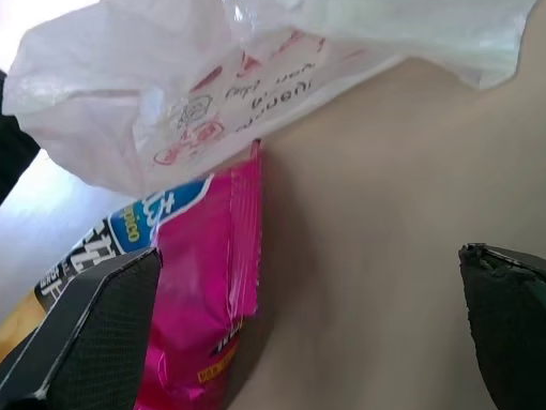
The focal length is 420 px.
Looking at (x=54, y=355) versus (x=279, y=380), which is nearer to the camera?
(x=54, y=355)

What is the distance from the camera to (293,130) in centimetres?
21.2

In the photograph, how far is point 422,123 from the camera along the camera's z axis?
153 millimetres

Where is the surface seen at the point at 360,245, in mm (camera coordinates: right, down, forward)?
(29, 13, 139)

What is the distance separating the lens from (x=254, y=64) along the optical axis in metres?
0.17

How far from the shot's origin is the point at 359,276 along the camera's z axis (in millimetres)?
132

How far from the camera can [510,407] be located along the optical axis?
0.244 ft

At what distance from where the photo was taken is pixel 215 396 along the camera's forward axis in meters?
0.13

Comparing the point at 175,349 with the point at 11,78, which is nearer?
the point at 175,349

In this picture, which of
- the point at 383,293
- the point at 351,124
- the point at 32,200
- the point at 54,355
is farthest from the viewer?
the point at 32,200

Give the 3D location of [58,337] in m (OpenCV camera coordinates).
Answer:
(-0.031, 0.019, 0.060)

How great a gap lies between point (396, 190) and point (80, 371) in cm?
11.2

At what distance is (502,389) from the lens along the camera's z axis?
0.08m

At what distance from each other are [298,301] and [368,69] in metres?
0.11

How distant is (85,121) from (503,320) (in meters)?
0.18

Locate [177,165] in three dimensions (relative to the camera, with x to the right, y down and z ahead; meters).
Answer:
(-0.049, -0.020, 0.217)

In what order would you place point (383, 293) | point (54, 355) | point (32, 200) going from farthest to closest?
point (32, 200), point (383, 293), point (54, 355)

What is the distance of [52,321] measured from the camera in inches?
2.50

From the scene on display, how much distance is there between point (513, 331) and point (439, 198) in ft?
0.20

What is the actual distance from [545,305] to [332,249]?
83mm

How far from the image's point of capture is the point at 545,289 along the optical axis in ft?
0.23

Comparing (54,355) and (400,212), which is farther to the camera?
(400,212)

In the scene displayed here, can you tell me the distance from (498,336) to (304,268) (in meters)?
0.08
